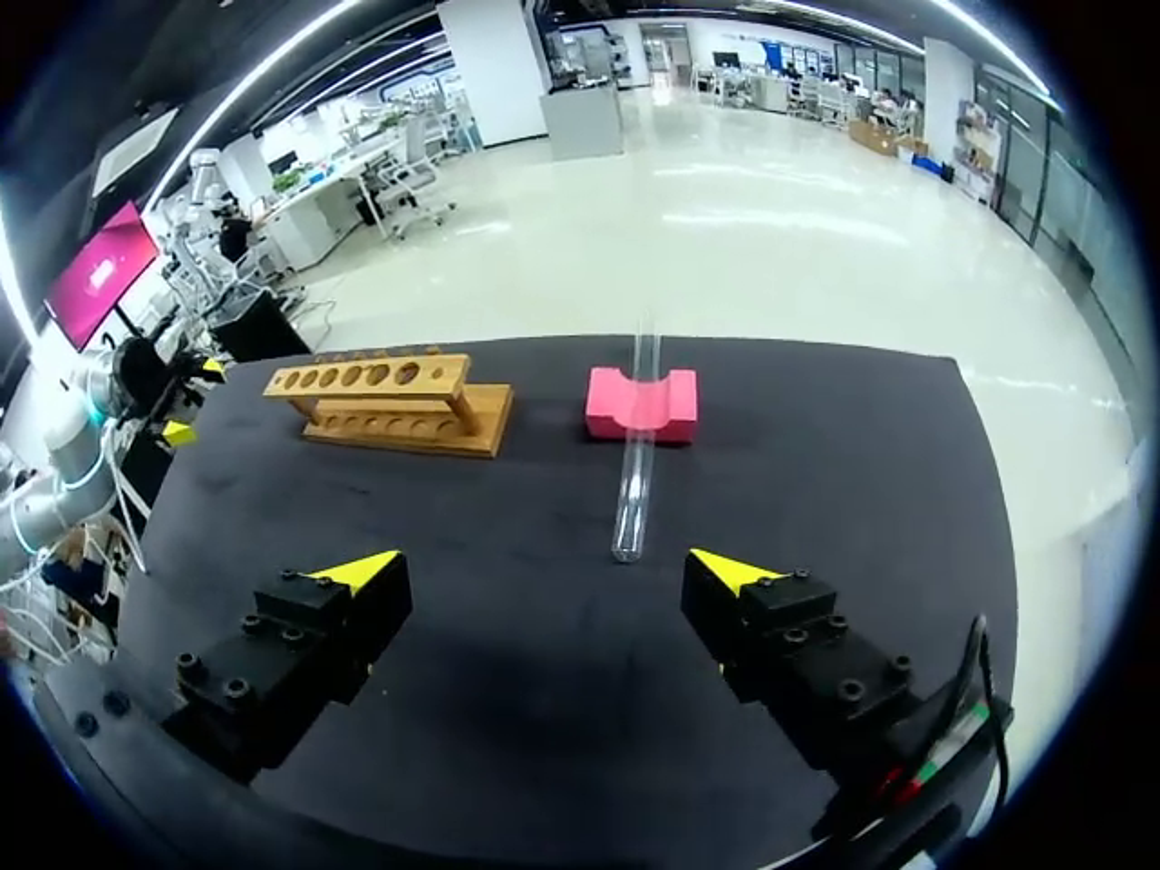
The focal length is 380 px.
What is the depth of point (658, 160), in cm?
273.5
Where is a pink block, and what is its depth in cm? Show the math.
Pixel: (622, 406)
Opposite edges: (586, 404), (696, 407)
Apparent span = sqrt((696 - 586)**2 + (407 - 404)**2) = 110 px
True span ~ 7.9 cm
Depth = focal length * true span / apparent span = 380 * 7.9 / 110 = 27.3 cm
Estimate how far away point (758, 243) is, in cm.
176.4
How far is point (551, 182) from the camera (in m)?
2.756
